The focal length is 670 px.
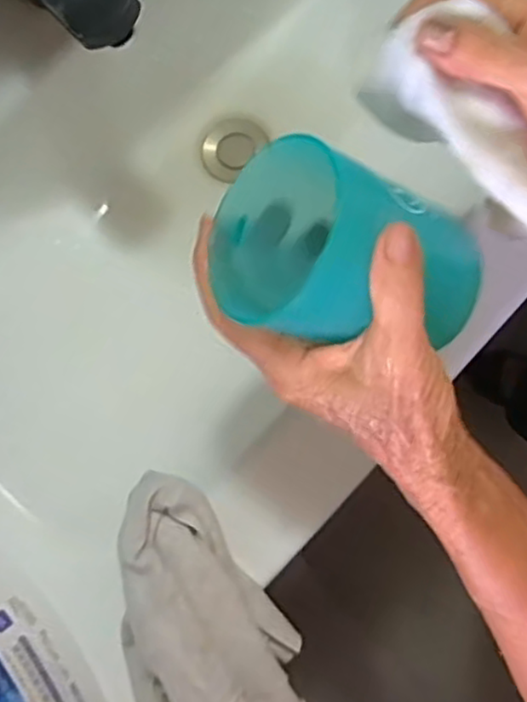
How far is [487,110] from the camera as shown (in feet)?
0.844

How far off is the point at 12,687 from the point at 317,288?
0.901 ft

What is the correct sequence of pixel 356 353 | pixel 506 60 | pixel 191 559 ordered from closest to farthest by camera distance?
1. pixel 506 60
2. pixel 356 353
3. pixel 191 559

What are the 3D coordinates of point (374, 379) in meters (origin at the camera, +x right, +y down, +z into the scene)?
(0.046, 0.010, 0.277)

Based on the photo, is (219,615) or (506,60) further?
(219,615)

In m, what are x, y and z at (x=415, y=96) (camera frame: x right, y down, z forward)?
(0.061, -0.103, 0.252)

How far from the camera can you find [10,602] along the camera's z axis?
1.497ft

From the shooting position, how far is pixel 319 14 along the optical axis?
504 mm

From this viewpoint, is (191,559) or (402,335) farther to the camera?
(191,559)

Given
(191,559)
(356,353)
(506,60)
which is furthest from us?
(191,559)

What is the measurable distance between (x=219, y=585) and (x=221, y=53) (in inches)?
15.02

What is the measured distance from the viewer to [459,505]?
29.4 cm

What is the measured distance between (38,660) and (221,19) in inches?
17.07

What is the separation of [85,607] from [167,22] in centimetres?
40.4

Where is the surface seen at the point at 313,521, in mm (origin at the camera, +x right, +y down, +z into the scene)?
(36, 97, 444)

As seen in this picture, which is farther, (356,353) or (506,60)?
(356,353)

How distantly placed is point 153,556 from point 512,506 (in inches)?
8.09

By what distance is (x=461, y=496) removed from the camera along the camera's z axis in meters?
0.294

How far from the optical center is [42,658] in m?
0.449

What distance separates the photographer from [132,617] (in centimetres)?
43.9

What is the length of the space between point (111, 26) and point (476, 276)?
0.251 metres

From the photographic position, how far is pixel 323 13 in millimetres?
502

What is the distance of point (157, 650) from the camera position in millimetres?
428
